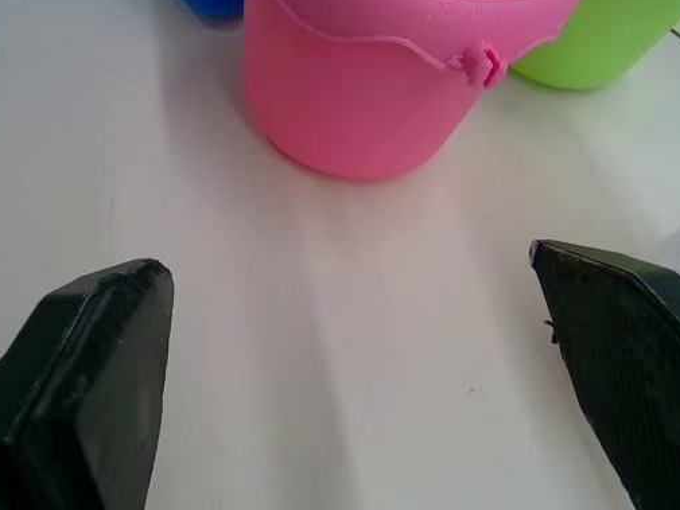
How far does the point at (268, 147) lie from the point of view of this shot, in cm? 20.6 cm.
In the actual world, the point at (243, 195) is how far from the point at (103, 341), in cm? 13.3 cm.
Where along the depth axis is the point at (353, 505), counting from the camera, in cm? 14.9 cm.
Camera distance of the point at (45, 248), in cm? 16.3 cm.
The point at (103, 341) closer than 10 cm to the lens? Yes.
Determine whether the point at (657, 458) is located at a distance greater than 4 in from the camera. No.
